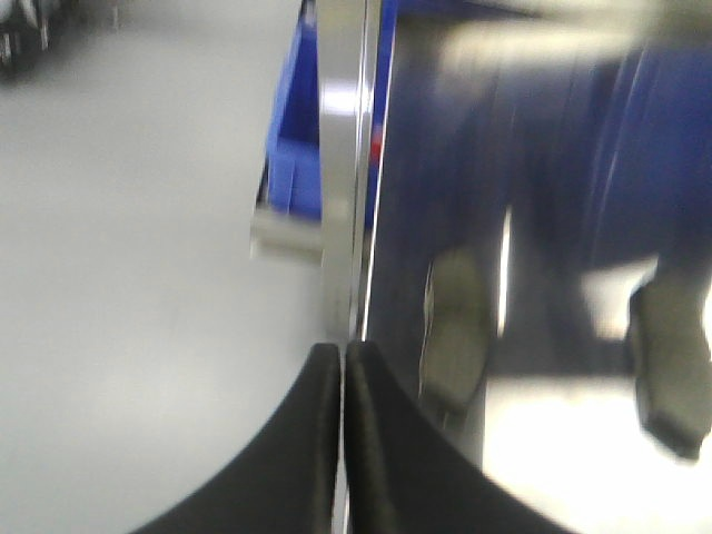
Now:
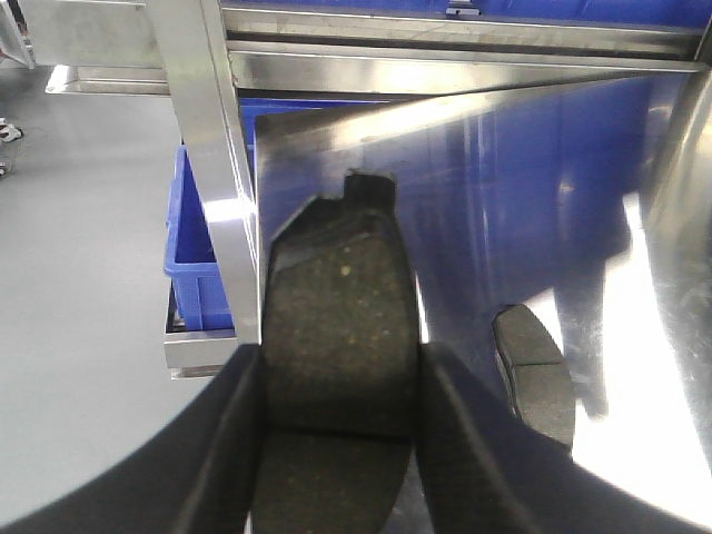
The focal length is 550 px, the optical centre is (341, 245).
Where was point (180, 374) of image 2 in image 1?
[259, 250]
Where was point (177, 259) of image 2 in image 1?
[280, 136]
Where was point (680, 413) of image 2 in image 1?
out of view
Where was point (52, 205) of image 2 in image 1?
[158, 55]
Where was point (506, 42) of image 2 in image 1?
out of view
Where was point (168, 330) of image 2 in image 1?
[257, 206]
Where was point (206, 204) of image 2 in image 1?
[325, 89]
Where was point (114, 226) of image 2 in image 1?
[213, 89]
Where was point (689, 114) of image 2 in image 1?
out of view
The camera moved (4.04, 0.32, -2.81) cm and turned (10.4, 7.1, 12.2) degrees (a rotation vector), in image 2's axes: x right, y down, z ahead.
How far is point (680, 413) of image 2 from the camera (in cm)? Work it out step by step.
In image 1: out of view, so can't triangulate
Depth by eye ~ 32.7 cm
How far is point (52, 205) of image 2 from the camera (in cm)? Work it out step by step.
In image 1: (158, 55)
Lens distortion: small
With the camera's turn undone = (158, 55) rotated by (-10.4, -7.1, -12.2) degrees = (61, 204)
Shift in x = 61 - 52 = 9 px, too small to triangulate
Depth by eye ~ 187.6 cm
